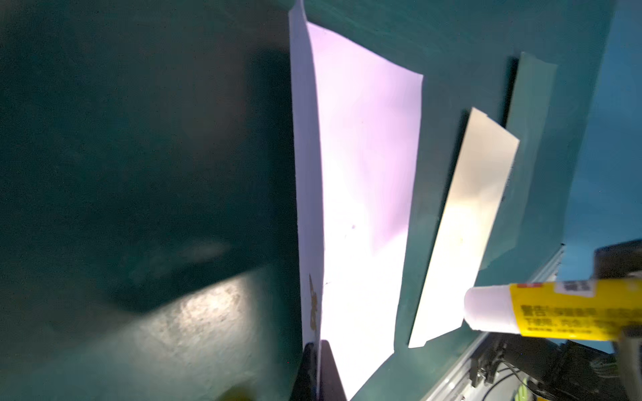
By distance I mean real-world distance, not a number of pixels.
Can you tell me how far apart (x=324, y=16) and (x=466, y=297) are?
183 mm

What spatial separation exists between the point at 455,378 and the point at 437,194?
0.291m

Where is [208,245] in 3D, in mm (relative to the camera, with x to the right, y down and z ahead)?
(-51, 14, 105)

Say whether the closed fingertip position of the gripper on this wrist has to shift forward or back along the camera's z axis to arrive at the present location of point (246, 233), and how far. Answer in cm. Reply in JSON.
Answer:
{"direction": "forward", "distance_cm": 1.9}

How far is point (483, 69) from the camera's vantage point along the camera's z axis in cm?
19.1

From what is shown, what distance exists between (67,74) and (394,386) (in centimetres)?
31.1

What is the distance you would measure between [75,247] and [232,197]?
57 millimetres

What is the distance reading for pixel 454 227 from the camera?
225 millimetres

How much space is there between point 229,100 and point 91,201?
0.062 metres

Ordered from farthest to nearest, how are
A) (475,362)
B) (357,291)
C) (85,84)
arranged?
(475,362) → (357,291) → (85,84)

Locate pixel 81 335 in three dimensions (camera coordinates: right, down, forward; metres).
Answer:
(-0.093, 0.044, 0.088)

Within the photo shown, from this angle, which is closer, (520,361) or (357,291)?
(357,291)

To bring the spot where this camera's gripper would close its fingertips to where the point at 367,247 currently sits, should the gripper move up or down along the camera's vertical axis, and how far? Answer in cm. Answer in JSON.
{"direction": "up", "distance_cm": 2.8}

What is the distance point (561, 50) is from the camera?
0.878ft

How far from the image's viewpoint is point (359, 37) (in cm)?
12.2

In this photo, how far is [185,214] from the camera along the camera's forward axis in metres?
0.098

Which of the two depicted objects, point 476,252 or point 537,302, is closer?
point 537,302

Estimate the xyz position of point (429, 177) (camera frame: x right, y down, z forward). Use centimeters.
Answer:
(9.3, -2.8, 18.5)

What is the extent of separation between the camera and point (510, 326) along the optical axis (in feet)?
0.447

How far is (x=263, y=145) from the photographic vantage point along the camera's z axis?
0.356 feet

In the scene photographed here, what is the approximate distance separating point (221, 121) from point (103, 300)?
8.3 centimetres

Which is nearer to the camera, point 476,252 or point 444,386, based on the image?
point 476,252

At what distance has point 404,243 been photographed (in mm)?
187

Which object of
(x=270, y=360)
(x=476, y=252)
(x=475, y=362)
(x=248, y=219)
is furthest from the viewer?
(x=475, y=362)

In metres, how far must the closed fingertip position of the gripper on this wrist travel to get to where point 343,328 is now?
0.082

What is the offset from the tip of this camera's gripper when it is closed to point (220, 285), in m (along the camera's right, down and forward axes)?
(-0.049, -0.017, 0.017)

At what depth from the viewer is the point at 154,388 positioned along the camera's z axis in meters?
0.107
